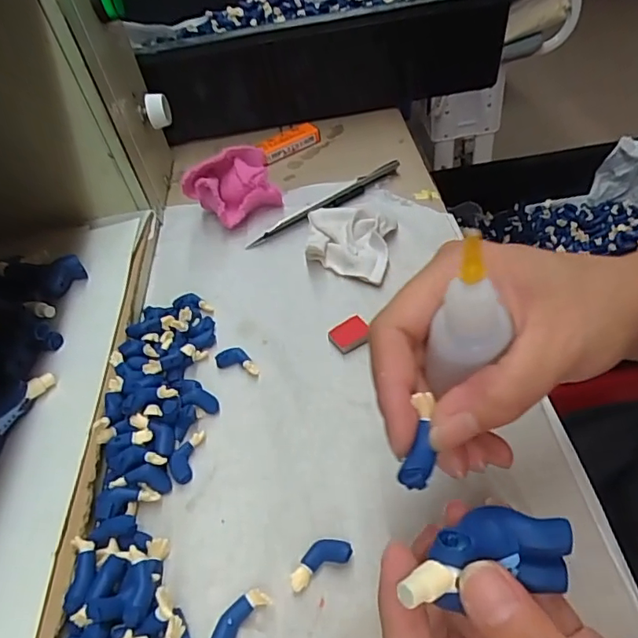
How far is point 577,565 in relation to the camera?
8.41 inches

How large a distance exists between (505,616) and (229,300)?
24.9 centimetres

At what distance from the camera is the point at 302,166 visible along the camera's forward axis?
45.2cm

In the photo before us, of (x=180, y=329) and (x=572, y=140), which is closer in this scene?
(x=180, y=329)

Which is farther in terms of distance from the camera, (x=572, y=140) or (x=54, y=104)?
(x=572, y=140)

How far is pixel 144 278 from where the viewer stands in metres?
0.360

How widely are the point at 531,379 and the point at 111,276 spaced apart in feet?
0.939

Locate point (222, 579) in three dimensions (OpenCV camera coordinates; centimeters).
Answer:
(-4.2, 11.4, 22.7)

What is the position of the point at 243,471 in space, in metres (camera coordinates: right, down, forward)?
(-0.038, 0.076, 0.261)

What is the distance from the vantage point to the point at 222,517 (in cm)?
24.6

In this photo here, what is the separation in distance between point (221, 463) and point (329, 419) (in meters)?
0.060

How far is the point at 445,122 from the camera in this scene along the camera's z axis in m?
1.207

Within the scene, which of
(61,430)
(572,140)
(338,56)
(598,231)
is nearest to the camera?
(61,430)

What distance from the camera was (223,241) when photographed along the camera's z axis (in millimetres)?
392

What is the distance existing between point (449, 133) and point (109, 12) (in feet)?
3.367

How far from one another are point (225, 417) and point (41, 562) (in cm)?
10.5

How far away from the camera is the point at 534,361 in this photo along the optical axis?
0.158m

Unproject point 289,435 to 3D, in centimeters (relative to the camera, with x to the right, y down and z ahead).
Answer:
(-1.5, 6.1, 27.1)

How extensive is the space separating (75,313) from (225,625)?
210mm

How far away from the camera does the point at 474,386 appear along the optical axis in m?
0.158

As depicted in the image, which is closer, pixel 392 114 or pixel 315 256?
pixel 315 256

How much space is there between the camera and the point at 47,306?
0.314 meters

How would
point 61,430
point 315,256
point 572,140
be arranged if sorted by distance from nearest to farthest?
point 61,430 → point 315,256 → point 572,140
